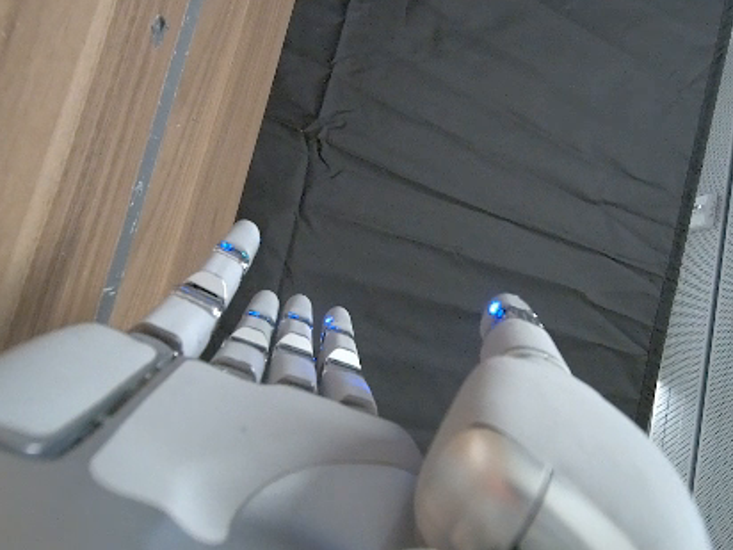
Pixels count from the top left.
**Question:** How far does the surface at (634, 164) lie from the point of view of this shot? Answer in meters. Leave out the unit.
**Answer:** 0.802

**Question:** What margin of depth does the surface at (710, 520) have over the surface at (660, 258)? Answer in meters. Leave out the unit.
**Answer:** 0.467

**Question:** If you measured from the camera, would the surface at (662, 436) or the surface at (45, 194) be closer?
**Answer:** surface at (45, 194)

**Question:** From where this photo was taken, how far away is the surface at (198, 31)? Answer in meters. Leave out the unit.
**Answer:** 0.281

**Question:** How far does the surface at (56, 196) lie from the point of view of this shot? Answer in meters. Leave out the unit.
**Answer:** 0.180

